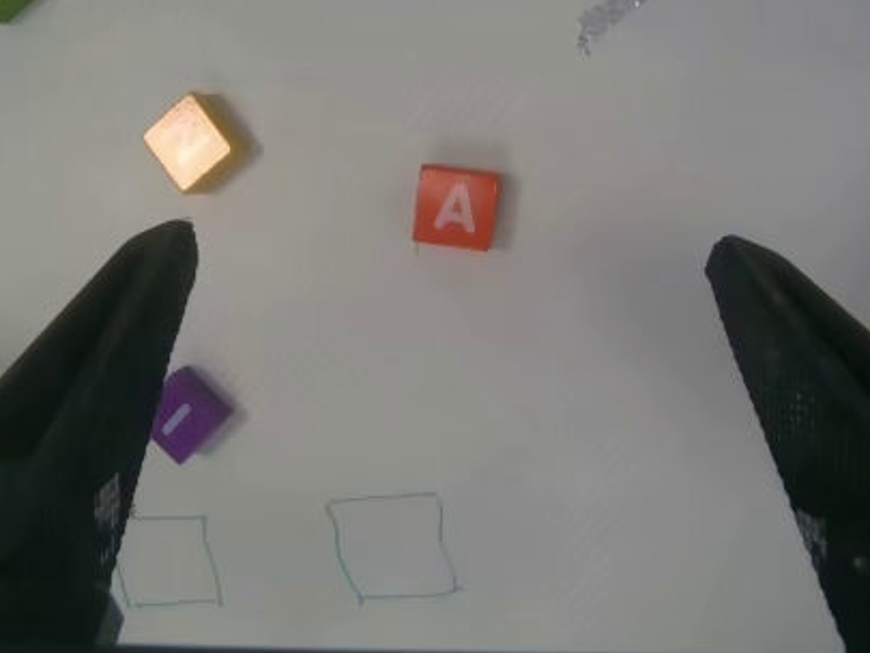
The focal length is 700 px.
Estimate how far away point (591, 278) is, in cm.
27.5
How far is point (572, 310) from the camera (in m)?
0.278
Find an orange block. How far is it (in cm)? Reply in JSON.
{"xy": [456, 196], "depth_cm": 26.4}
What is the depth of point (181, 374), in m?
0.300
